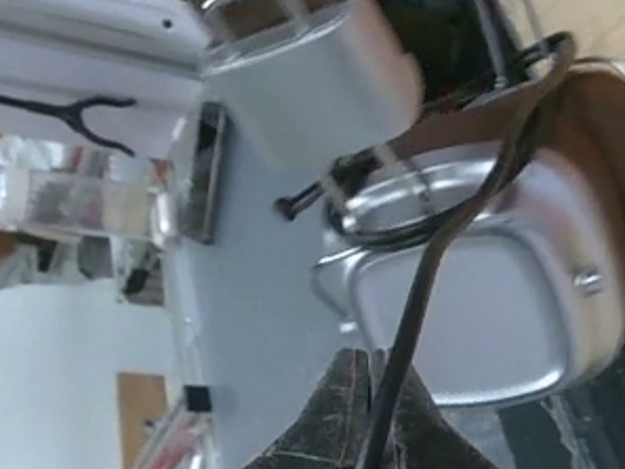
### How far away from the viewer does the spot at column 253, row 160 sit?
Depth: 89.3 centimetres.

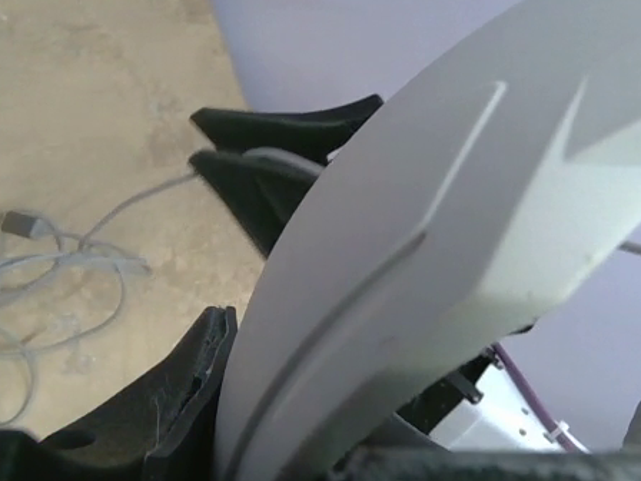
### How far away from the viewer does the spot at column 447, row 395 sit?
Depth: 35.9 centimetres.

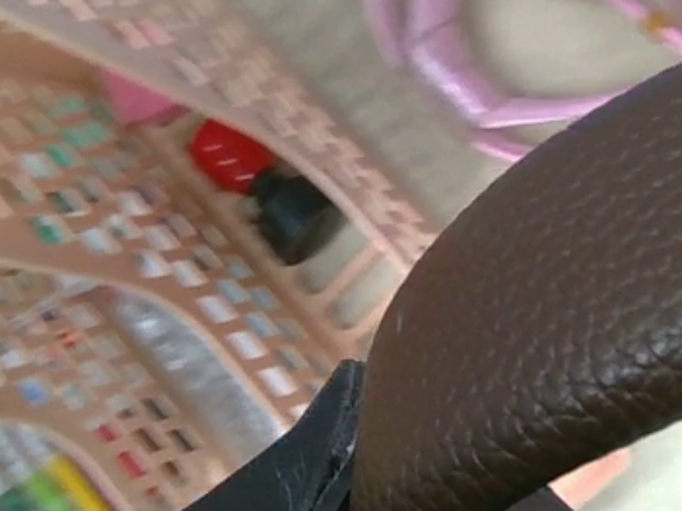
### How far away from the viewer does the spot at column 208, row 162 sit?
Depth: 40.7 centimetres.

